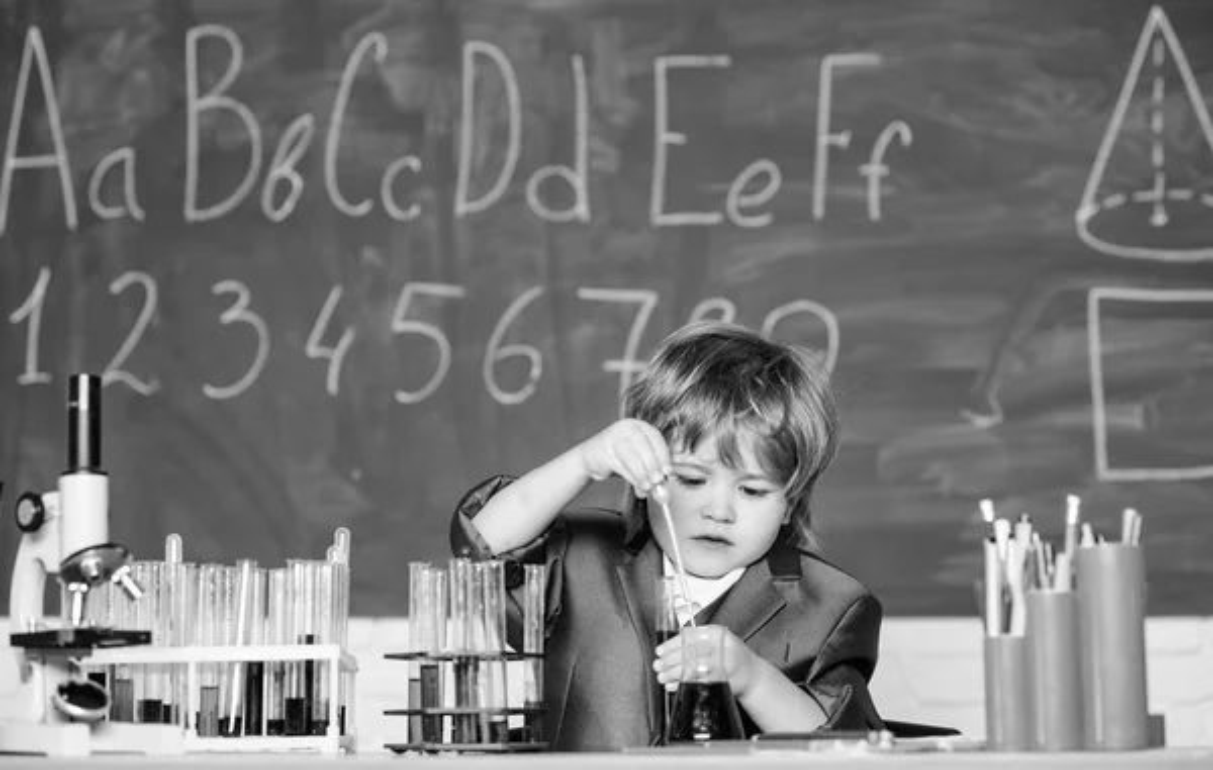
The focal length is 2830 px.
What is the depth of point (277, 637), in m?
2.10
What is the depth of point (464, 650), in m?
1.97
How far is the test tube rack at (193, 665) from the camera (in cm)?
207.4
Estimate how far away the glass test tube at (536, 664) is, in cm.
203.9
